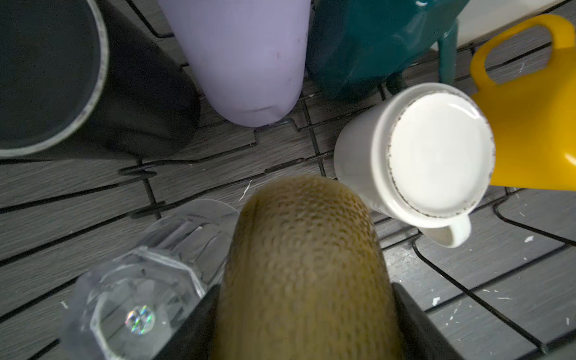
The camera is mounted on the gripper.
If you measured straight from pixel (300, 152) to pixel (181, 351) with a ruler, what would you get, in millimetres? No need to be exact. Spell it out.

One hundred seventy-seven millimetres

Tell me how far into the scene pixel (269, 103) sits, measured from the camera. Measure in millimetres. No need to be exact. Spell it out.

One hundred fifty-one millimetres

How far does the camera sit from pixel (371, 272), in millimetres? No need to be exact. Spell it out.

Seventy-four millimetres

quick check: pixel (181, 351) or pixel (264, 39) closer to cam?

Pixel (181, 351)

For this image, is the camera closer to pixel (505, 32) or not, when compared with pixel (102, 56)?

Nope

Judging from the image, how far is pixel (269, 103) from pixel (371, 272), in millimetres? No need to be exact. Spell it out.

One hundred seventeen millimetres

